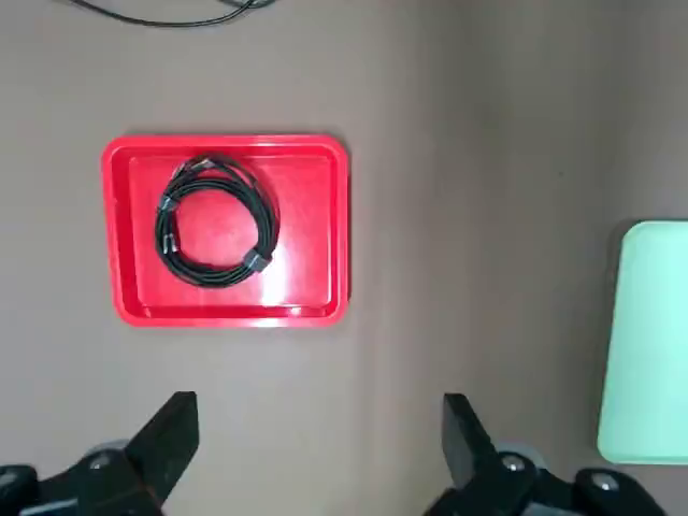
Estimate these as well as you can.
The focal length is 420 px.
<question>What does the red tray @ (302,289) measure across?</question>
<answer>33.3 cm</answer>
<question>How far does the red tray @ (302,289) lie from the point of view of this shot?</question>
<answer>61.6 cm</answer>
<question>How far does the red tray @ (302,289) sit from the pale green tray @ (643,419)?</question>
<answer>56.6 cm</answer>
